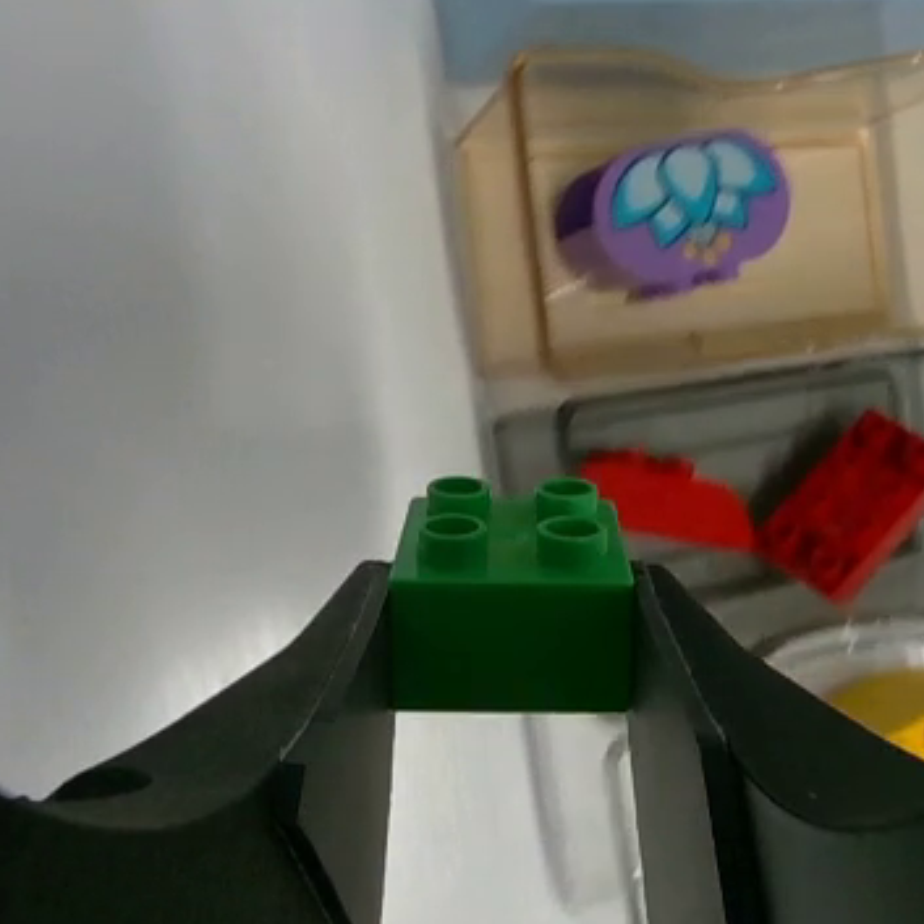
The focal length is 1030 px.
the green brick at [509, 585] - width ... 3.0 cm
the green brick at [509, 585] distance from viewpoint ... 12.9 cm
